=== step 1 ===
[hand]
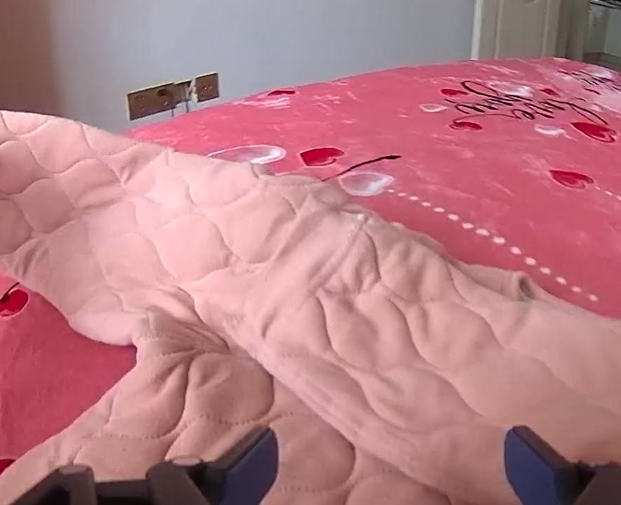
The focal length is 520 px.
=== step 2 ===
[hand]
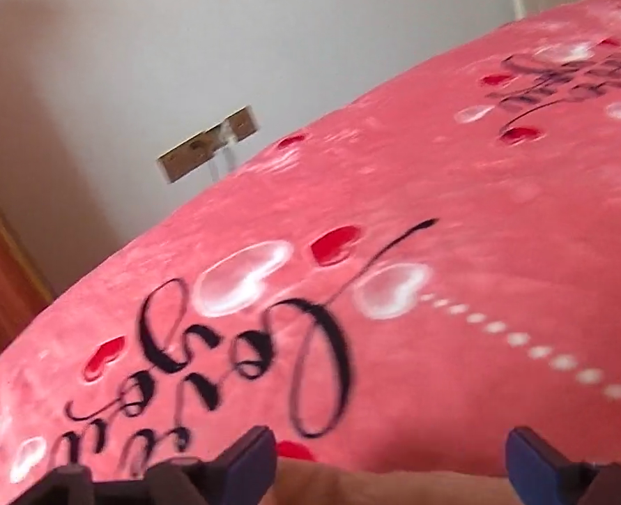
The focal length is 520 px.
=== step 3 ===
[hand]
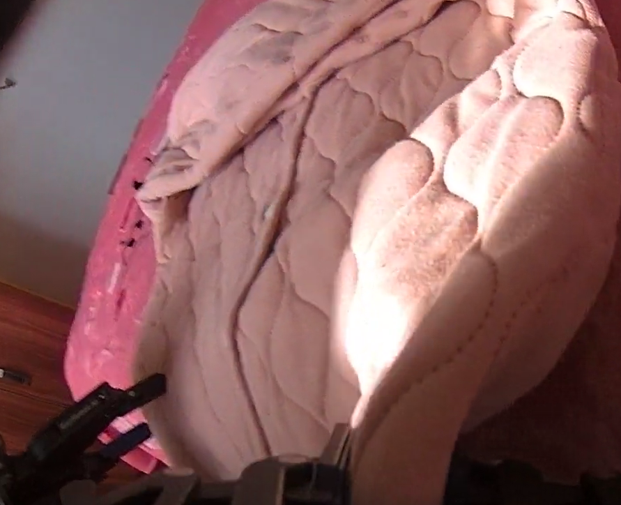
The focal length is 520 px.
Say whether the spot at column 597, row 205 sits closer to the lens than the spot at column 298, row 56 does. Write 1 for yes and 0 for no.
1
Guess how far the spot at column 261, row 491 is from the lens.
0.08 m.
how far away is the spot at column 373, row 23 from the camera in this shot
0.31 m.
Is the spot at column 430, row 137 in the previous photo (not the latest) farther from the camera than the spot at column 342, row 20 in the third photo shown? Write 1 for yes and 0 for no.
1
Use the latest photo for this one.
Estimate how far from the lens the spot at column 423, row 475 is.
0.09 m.
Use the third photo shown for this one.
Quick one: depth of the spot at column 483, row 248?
0.10 m.
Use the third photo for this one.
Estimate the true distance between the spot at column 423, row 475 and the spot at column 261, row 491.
0.03 m.
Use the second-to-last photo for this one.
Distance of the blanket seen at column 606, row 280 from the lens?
0.28 m.
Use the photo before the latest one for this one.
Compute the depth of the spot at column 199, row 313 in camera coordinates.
0.44 m.
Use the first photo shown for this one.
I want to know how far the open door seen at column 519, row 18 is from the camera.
2.29 m.
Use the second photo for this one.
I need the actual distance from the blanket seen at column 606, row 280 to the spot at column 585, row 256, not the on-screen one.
0.03 m.
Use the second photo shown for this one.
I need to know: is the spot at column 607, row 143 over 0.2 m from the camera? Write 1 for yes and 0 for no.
1
